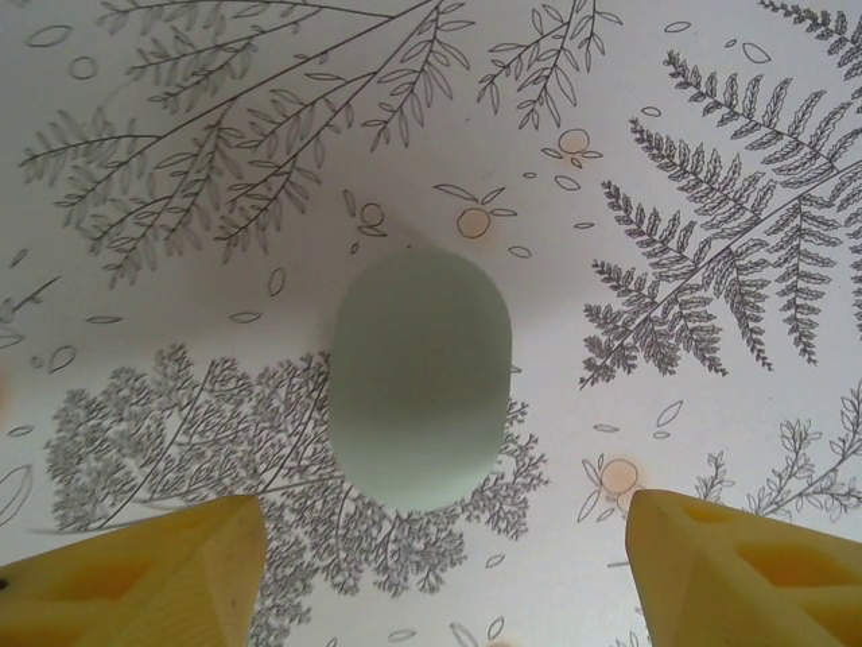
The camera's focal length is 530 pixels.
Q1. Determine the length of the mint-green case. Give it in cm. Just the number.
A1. 6.0

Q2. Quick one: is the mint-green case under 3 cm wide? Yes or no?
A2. No.

